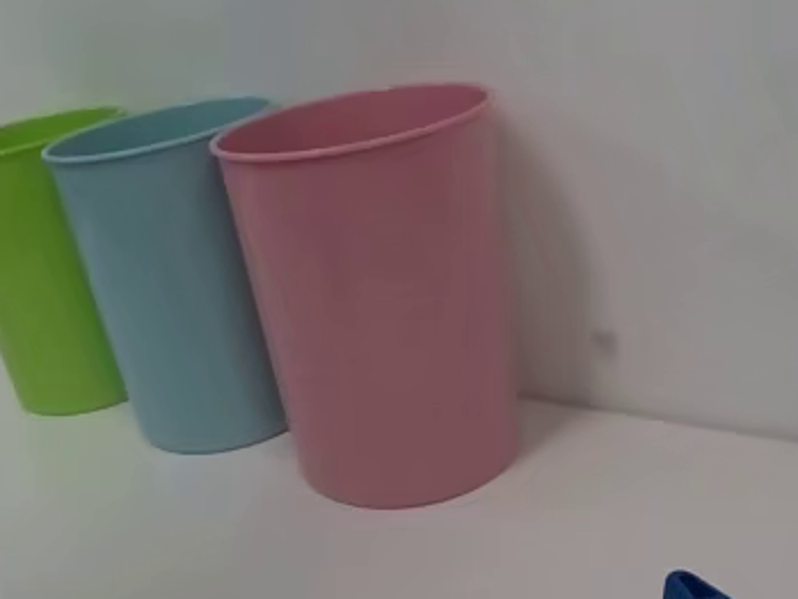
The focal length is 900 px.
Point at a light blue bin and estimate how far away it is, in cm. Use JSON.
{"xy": [184, 277], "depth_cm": 58.1}
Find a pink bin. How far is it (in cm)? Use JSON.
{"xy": [385, 302], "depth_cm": 47.9}
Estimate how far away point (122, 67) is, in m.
0.736
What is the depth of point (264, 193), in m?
0.470
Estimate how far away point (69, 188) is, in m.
0.580
